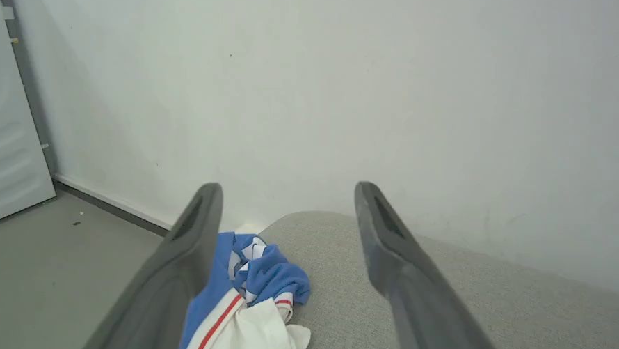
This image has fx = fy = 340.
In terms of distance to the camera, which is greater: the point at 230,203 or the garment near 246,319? The point at 230,203
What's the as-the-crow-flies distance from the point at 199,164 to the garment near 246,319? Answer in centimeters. 58.3 centimeters
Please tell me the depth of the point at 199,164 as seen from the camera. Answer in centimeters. 82.7 centimeters
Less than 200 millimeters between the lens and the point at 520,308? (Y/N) N
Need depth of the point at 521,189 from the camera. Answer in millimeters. 506 millimeters
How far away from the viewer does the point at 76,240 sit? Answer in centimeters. 98.3 centimeters
